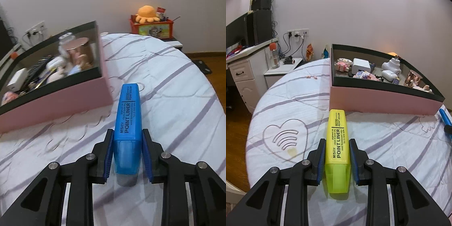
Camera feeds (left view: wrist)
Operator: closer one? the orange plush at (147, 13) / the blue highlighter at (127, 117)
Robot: the blue highlighter
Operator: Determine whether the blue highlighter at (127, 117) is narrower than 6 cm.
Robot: yes
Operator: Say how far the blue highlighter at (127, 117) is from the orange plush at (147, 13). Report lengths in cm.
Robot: 96.5 cm
